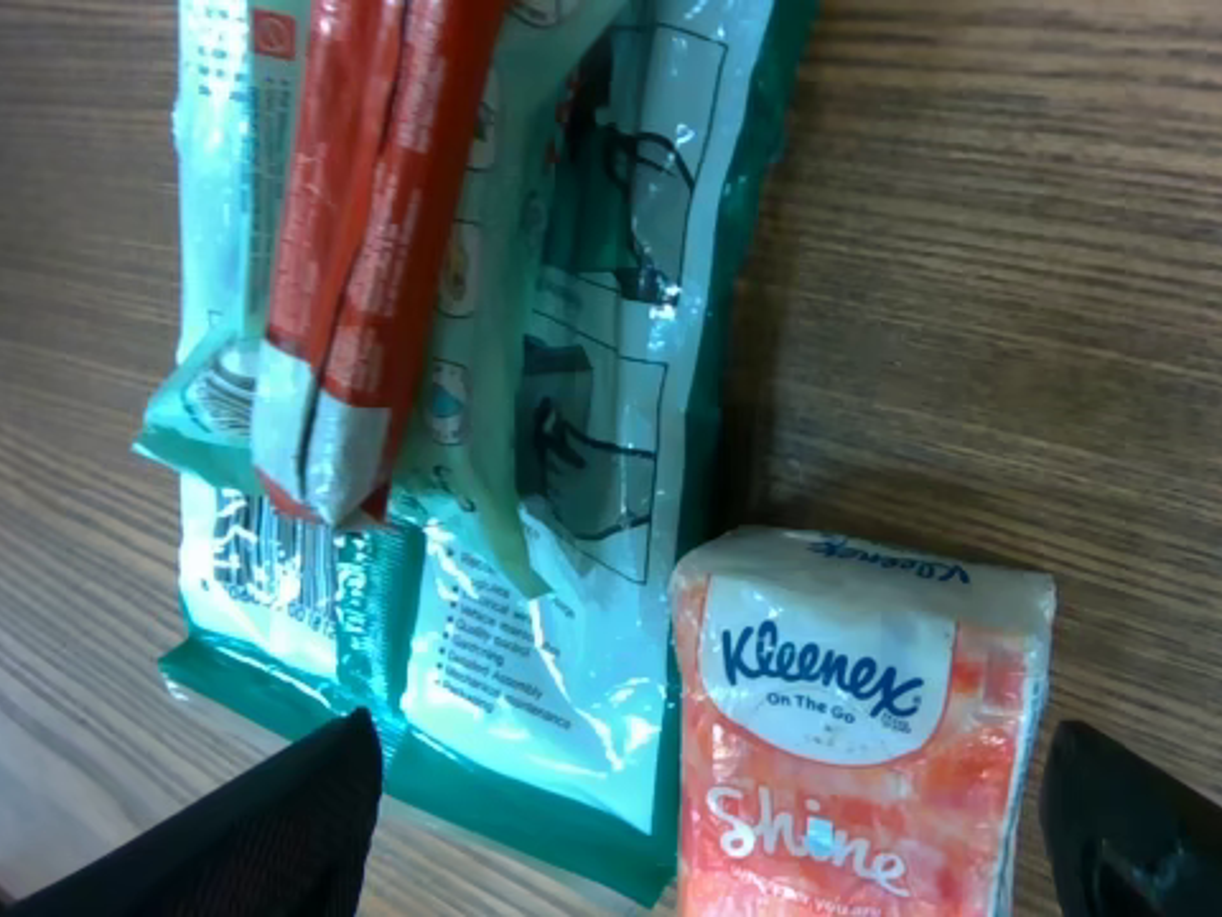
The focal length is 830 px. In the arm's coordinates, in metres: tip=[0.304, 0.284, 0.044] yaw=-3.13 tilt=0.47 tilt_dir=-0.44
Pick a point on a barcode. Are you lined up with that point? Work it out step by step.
Barcode: at (273, 548)
Where the gripper would land: (785, 665)
Error right in the image ≈ -0.128 m
Error up in the image ≈ -0.007 m, ignoring height (the point only appears above the landing spot because of the viewpoint)
Image right, in the arm's axes = (cos(yaw), sin(yaw)) = (cos(-3.13), sin(-3.13)) = (-1.000, -0.012)
Image up, in the arm's axes = (-sin(yaw), cos(yaw)) = (0.012, -1.000)
Move = error right × image right + error up × image up = -0.128 × (-1.000, -0.012) + (-0.007) × (0.012, -1.000) = (0.128, 0.009) m
Goal = tip + move = (0.304, 0.284) + (0.128, 0.009) = (0.432, 0.293) m
Distance to move = √(0.128² + 0.009²) = 0.128 m
Lined up (within 0.02 m)? 0.128 ≥ 0.02, so no
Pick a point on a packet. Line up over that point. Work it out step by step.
Packet: at (861, 648)
Where the gripper would land: (785, 665)
Error right in the image ≈ 0.010 m
Error up in the image ≈ 0.005 m
Image right, in the arm's axes = (cos(yaw), sin(yaw)) = (cos(-3.13), sin(-3.13)) = (-1.000, -0.012)
Image up, in the arm's axes = (-sin(yaw), cos(yaw)) = (0.012, -1.000)
Move = error right × image right + error up × image up = 0.010 × (-1.000, -0.012) + 0.005 × (0.012, -1.000) = (-0.010, -0.005) m
Goal = tip + move = (0.304, 0.284) + (-0.010, -0.005) = (0.294, 0.279) m
Distance to move = √((-0.010)² + (-0.005)²) = 0.011 m
Lined up already (within 0.02 m)? 0.011 < 0.02, so yes
